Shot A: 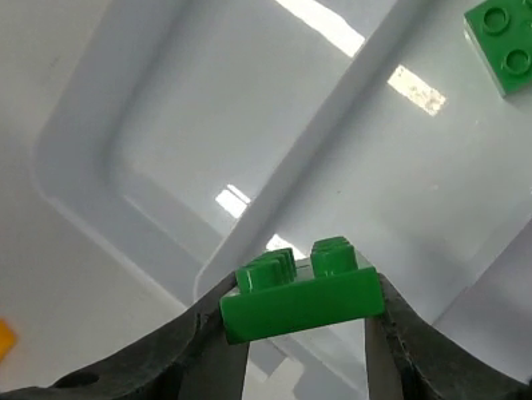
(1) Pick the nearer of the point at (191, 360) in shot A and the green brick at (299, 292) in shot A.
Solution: the point at (191, 360) in shot A
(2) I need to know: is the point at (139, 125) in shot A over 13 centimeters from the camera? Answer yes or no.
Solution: yes
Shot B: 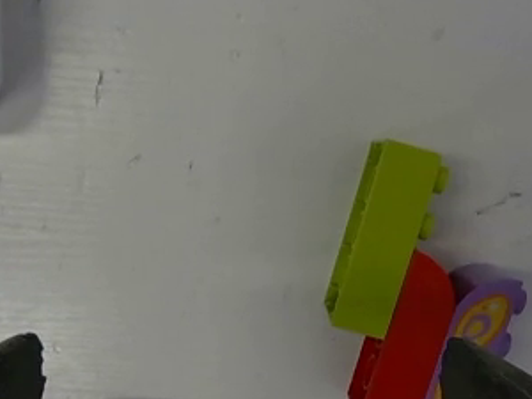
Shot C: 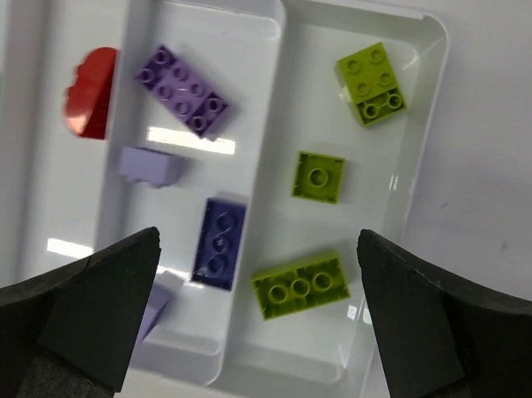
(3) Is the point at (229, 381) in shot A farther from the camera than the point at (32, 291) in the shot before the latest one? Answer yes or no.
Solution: no
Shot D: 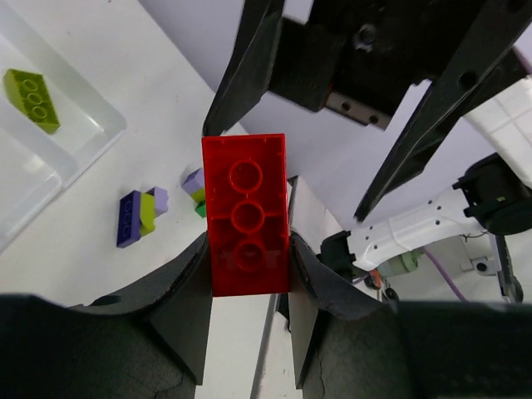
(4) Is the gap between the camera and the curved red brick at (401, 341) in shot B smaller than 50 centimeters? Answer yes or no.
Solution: yes
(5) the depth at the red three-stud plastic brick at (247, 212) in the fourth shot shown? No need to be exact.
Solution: 13 centimeters
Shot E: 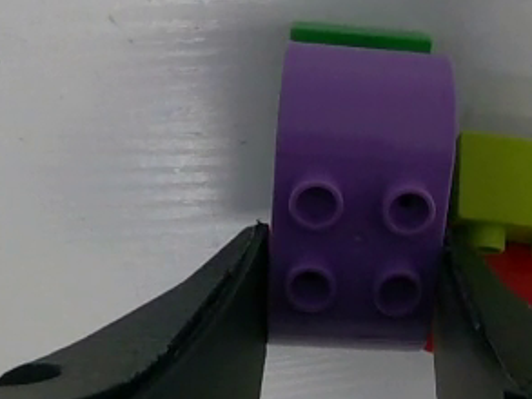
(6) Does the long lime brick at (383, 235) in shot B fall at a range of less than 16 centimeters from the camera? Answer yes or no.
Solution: no
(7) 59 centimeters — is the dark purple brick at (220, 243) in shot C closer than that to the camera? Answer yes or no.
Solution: yes
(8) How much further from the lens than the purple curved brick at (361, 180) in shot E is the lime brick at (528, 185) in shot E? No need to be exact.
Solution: 2 centimeters
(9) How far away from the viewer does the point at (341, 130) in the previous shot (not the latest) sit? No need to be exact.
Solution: 75 centimeters
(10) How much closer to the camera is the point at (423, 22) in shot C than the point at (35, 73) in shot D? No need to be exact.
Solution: 17 centimeters
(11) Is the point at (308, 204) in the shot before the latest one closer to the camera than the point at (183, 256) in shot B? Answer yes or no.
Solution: no
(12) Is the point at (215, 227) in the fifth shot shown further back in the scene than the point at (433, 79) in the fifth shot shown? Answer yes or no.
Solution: yes
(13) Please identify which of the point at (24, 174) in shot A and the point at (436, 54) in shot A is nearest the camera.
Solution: the point at (436, 54) in shot A
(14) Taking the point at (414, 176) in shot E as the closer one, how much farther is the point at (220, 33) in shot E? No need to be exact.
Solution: 4 centimeters
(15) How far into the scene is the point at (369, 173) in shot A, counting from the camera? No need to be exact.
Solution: 22 centimeters
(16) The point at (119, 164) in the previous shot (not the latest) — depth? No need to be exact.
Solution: 43 centimeters
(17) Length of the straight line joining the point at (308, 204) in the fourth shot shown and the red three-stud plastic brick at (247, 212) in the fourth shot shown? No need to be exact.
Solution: 72 centimeters
